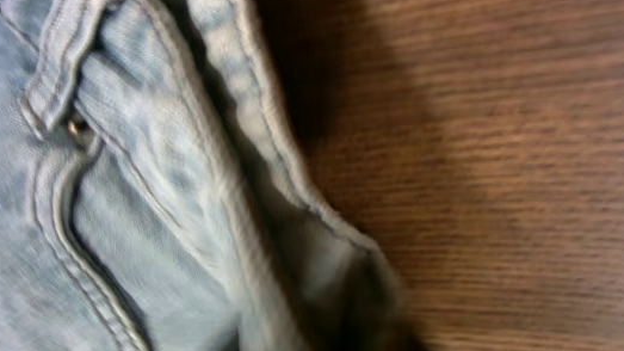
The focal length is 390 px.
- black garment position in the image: Not in frame
